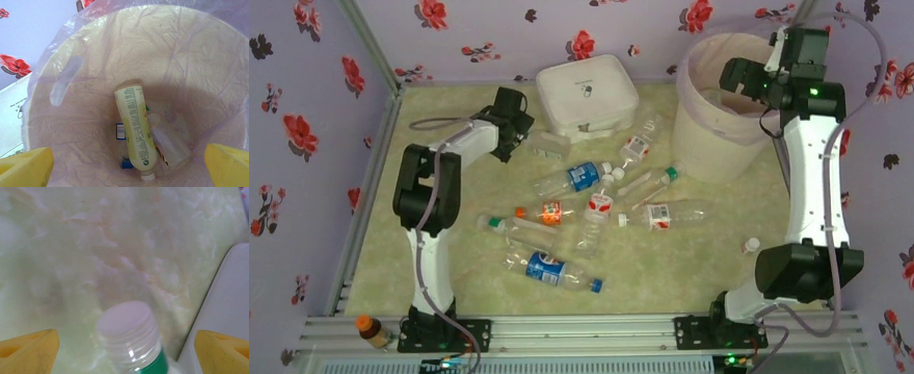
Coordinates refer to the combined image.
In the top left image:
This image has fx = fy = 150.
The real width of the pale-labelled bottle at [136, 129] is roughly 5.4 cm.
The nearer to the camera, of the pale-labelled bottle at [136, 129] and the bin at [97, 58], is the bin.
